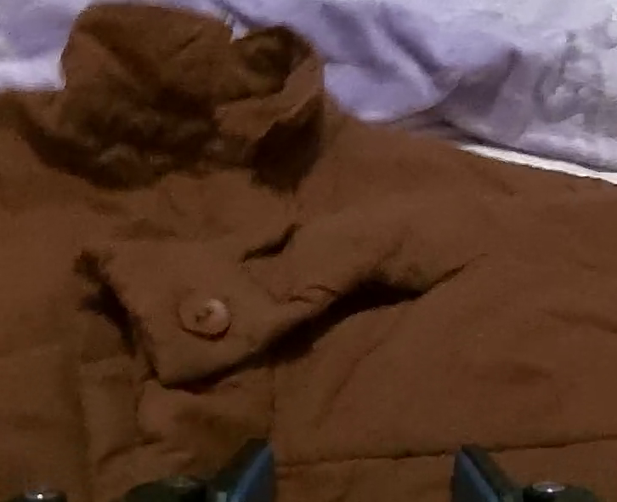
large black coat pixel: no large black coat visible
